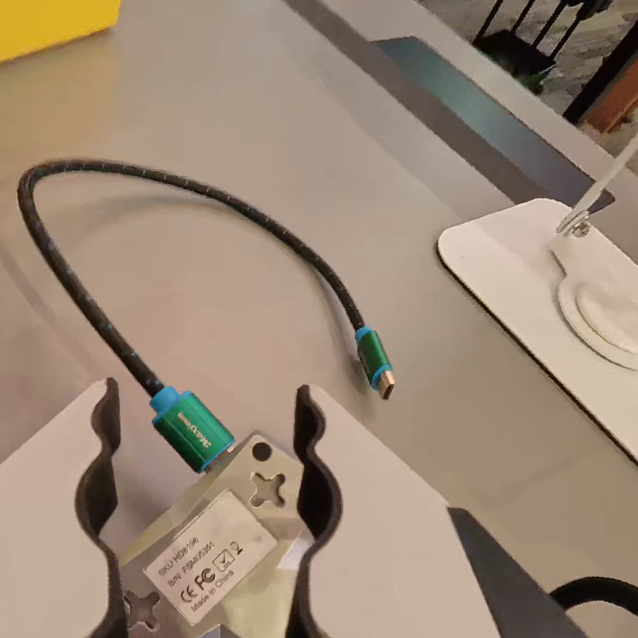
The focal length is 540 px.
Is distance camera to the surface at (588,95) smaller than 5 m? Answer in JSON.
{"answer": true}
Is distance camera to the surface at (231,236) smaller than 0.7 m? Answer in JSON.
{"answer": true}
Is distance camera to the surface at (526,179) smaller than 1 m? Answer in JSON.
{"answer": true}
